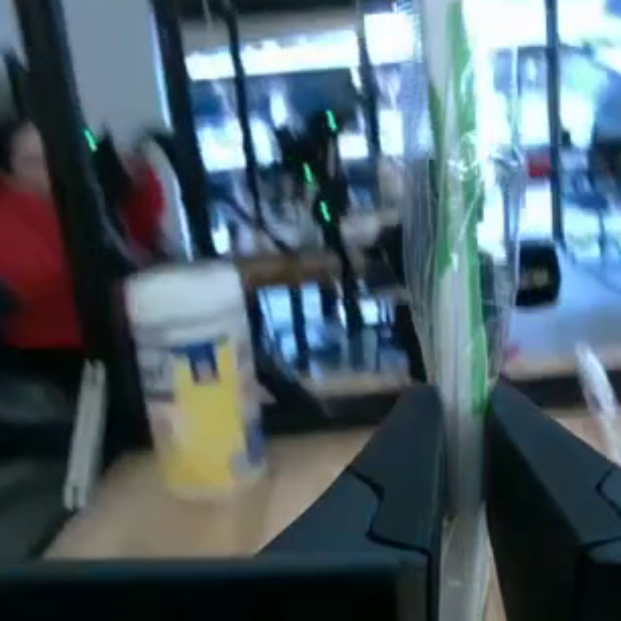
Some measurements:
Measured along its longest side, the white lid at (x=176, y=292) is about 0.101 m.
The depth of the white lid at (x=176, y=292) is 0.584 m.
